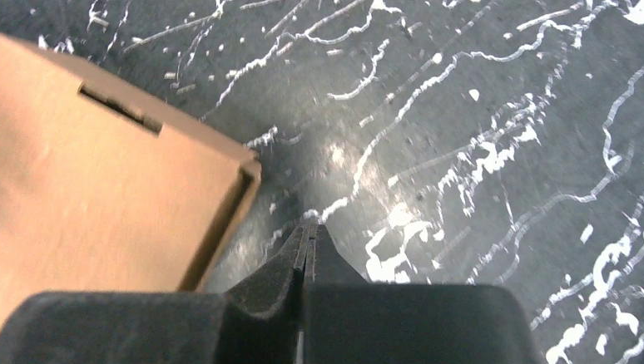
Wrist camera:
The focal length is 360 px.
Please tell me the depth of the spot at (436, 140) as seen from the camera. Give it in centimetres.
About 18.6 centimetres.

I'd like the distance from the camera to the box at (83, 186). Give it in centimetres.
About 12.7 centimetres.

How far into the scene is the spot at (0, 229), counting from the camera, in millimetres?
About 127 millimetres.

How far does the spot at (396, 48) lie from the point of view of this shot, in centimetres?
About 18.0 centimetres.

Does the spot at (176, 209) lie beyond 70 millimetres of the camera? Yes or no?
Yes.

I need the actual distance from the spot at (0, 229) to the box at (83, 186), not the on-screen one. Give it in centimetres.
About 3.3 centimetres.

